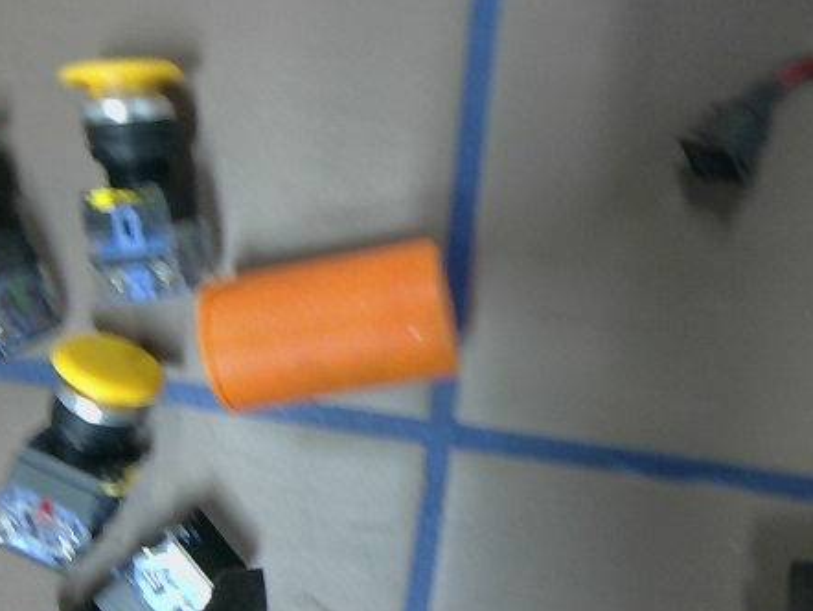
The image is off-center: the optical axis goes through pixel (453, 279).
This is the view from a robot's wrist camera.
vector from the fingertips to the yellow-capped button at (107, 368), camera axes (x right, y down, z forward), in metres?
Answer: [-0.133, -0.026, 0.137]
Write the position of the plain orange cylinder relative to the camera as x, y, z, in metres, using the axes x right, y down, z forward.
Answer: [-0.031, 0.014, 0.278]
